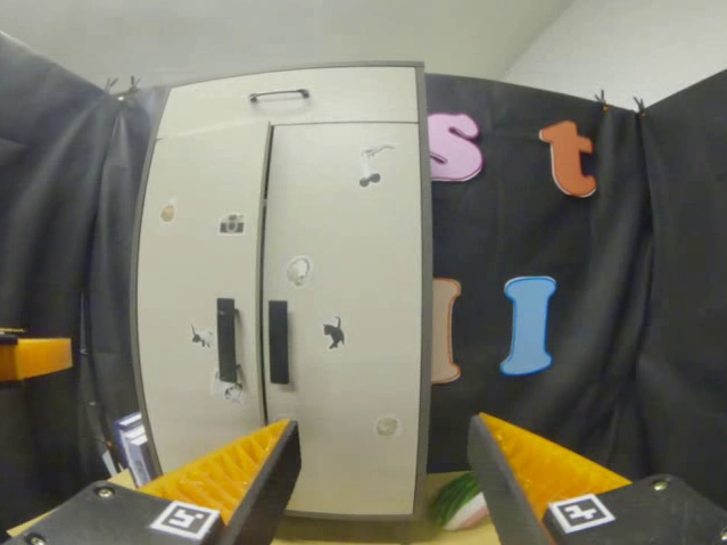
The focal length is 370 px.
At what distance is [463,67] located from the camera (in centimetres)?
217.9

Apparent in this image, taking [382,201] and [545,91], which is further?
[545,91]

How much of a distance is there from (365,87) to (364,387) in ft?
1.98

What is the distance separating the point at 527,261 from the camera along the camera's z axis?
0.92 meters

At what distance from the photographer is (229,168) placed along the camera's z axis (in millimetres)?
567

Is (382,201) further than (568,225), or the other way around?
(568,225)

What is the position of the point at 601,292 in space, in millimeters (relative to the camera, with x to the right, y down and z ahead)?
(687, 68, 893)

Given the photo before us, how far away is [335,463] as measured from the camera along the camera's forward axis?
1.772 feet

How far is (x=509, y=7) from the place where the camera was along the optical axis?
1.47m

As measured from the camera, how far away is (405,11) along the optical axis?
1.62 metres

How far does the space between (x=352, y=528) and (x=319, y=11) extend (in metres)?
2.59

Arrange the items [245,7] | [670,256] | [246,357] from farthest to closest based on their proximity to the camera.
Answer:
[245,7] > [670,256] > [246,357]

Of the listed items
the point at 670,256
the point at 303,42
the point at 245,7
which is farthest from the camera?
the point at 303,42

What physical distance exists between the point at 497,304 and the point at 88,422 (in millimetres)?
1316

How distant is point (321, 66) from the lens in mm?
614

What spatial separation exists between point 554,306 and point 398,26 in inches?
80.82

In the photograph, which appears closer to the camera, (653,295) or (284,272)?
(284,272)

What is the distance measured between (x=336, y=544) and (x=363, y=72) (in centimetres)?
109.1

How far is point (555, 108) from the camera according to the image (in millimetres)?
933

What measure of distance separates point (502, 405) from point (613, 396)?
0.40 meters

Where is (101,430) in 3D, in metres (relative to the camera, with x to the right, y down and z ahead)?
(-0.853, 0.575, 0.845)

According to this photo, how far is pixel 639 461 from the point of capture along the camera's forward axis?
2.513ft

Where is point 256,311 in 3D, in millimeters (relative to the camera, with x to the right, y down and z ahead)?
(-168, 68, 549)
